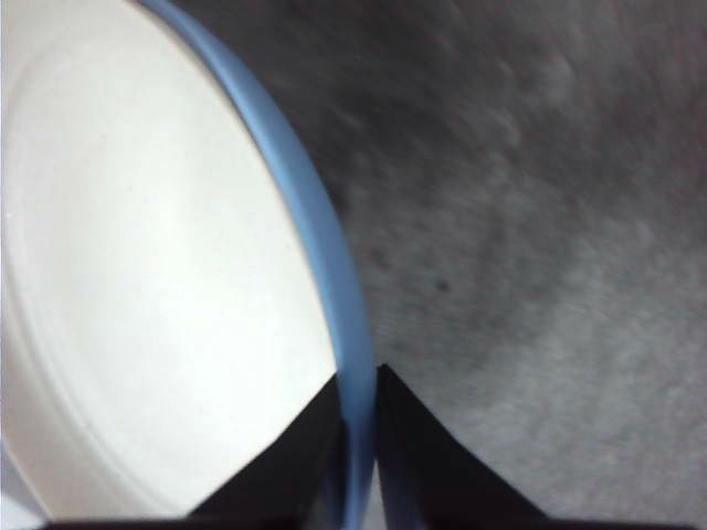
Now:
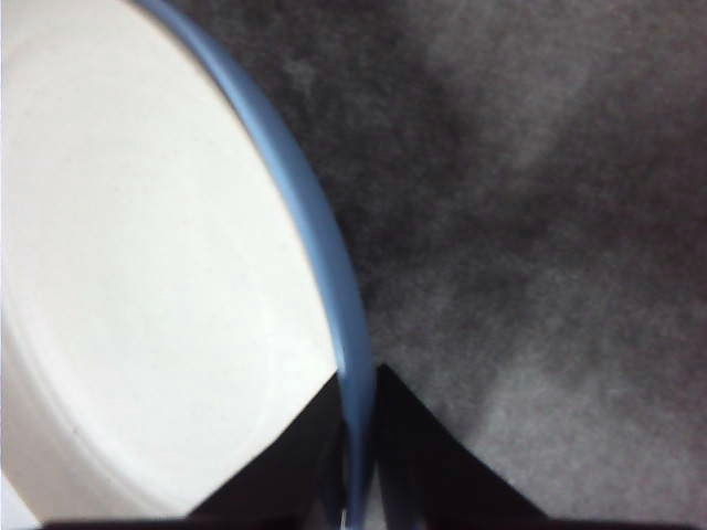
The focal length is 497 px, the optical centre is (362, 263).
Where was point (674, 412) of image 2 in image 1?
hidden
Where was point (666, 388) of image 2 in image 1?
hidden
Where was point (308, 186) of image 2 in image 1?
moved
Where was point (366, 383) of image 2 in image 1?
on the gripper
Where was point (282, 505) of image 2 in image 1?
on the gripper
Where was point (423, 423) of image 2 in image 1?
on the gripper
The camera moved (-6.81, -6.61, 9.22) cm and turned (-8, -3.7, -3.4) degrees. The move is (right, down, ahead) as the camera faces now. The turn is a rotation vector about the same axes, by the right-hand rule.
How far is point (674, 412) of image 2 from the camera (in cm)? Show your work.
Match in image 1: hidden, so can't triangulate
Depth: about 10.4 cm
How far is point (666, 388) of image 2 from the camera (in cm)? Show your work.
Match in image 1: hidden, so can't triangulate
Depth: about 10.3 cm
